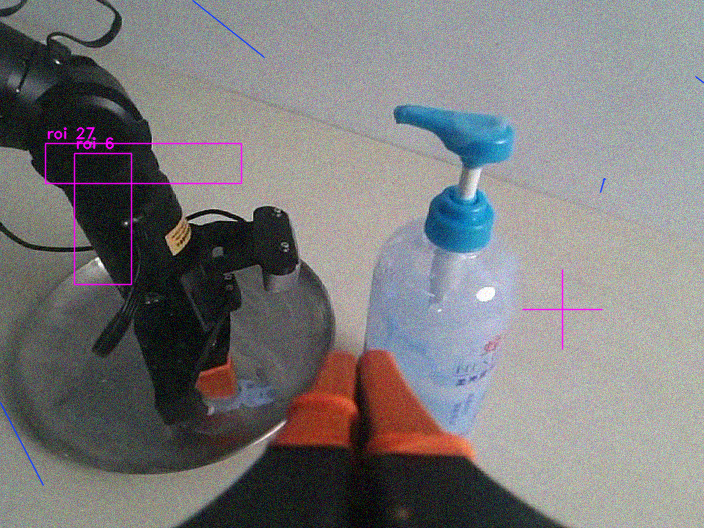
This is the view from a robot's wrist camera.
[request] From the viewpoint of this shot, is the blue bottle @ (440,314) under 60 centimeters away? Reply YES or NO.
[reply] YES.
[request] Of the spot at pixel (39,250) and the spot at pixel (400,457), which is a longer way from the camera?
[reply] The spot at pixel (39,250).
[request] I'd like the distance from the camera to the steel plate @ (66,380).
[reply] 44.0 centimeters.
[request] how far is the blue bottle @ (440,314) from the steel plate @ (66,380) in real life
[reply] 32.0 centimeters.
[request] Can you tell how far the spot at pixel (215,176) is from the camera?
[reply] 67.0 centimeters.
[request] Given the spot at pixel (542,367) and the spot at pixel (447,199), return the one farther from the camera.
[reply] The spot at pixel (542,367).
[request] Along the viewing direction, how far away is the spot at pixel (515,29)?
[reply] 59.0 centimeters.
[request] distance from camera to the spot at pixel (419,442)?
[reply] 8.1 centimeters.
